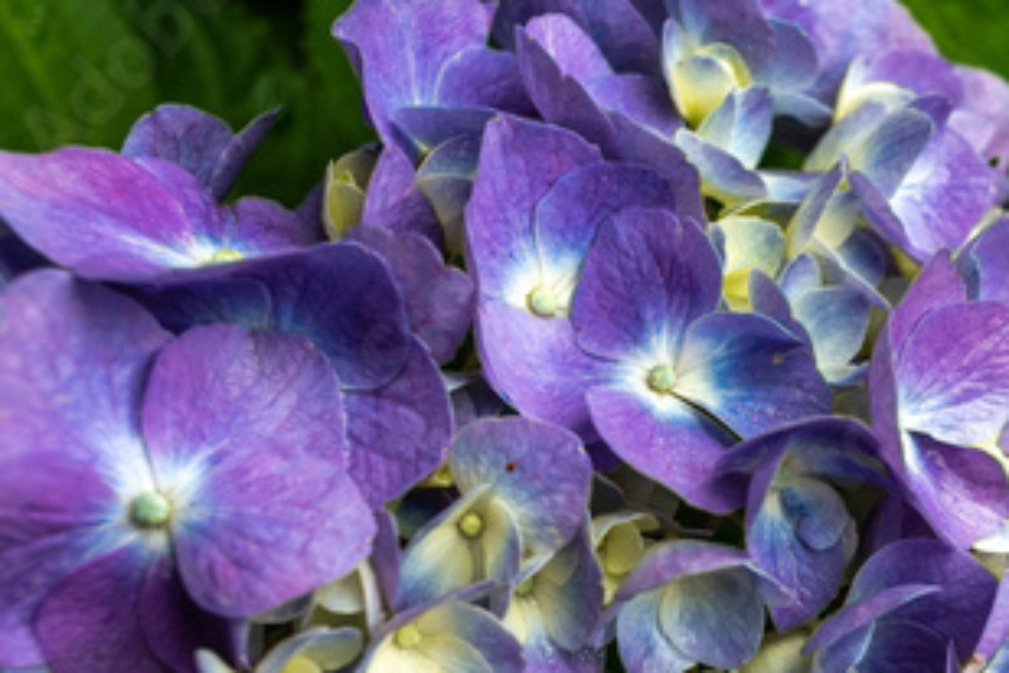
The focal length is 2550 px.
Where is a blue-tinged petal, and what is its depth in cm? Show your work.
Location: (253, 468)
Edge pixels: (217, 328), (285, 599)
Apparent size = √((285 − 217)² + (599 − 328)²) = 279 px
Physical size ≈ 2.6 cm
Distance from the camera = focal length × physical size / apparent size = 2550 × 2.6 / 279 = 23.8 cm
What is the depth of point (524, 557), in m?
0.246
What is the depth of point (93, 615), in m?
0.234
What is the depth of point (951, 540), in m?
0.257
